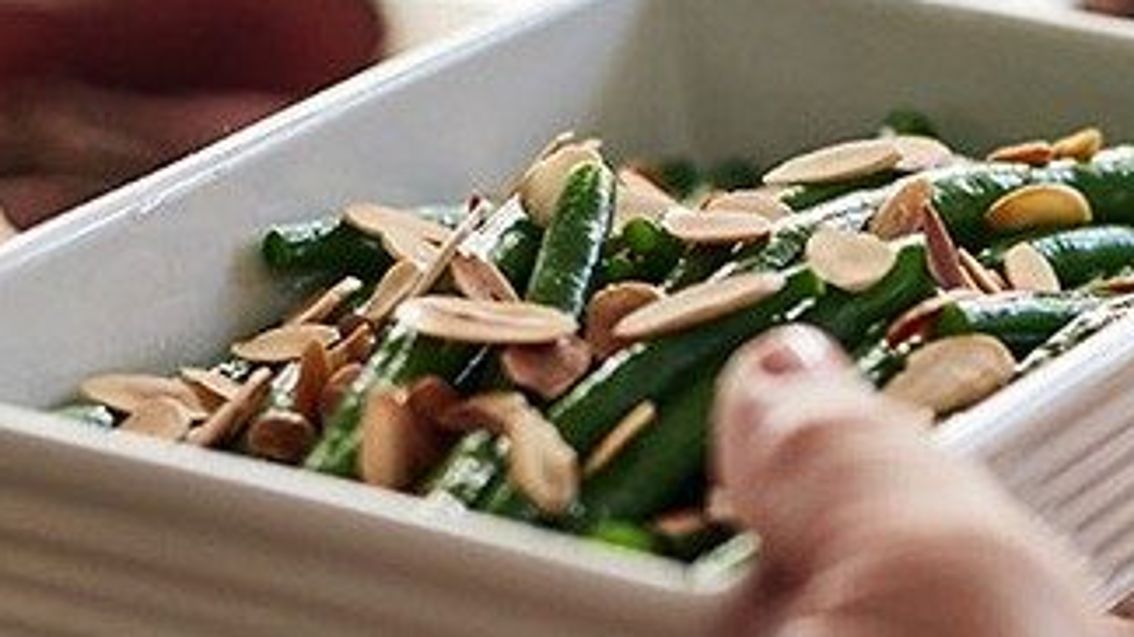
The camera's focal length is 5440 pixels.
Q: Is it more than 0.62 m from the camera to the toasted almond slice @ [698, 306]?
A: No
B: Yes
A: B
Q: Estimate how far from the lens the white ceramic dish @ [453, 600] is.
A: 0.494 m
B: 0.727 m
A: B
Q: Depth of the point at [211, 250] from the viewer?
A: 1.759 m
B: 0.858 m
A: B
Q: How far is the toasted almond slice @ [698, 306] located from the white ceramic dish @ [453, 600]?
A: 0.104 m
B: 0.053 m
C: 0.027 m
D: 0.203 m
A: A
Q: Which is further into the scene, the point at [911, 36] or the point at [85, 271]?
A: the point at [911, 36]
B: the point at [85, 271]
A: A
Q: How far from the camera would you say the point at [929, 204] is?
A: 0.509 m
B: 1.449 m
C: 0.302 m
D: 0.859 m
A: D
